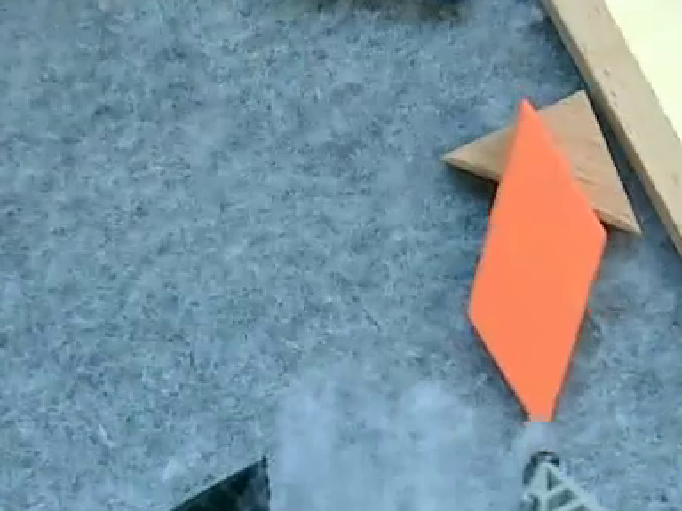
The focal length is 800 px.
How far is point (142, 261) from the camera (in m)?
0.203
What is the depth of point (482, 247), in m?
0.188
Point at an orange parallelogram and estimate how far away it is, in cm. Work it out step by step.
Location: (546, 236)
Endpoints: (484, 248), (593, 278)
Size in the image = √((593 - 484)² + (278 - 248)²) = 113 px
Actual size ≈ 2.4 cm
Depth = focal length · actual size / size in the image = 800 · 2.4 / 113 = 17.0 cm
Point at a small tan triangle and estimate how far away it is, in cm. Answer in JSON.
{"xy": [574, 125], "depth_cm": 17.6}
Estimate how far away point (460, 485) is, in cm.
19.4
